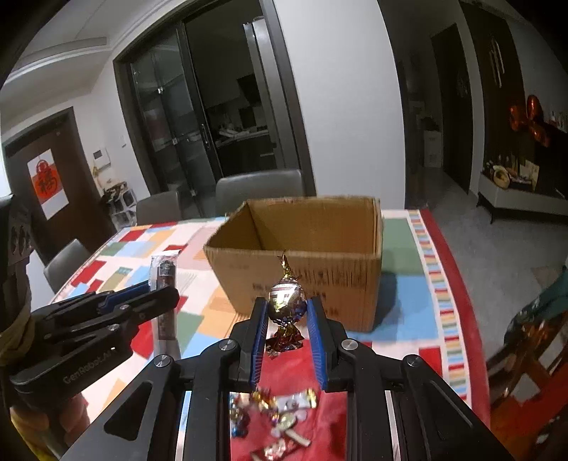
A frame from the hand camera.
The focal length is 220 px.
What's the camera depth reading for the spot at [331, 370]? Answer in a sentence. -> The depth at the spot at [331, 370] is 6.4 centimetres.
How much extra distance from the camera does the spot at [167, 181] have compared with the spot at [320, 274]? Answer in a sentence. -> Relative to the camera, the spot at [167, 181] is deeper than the spot at [320, 274] by 157.1 centimetres.
How far does the spot at [305, 352] lie from the point of view of this shot? Answer in a sentence. -> The camera is separated from the spot at [305, 352] by 29.3 centimetres.
Estimate depth: the spot at [308, 76]. Answer in a sentence. -> Judging by eye, the spot at [308, 76] is 96.9 centimetres from the camera.
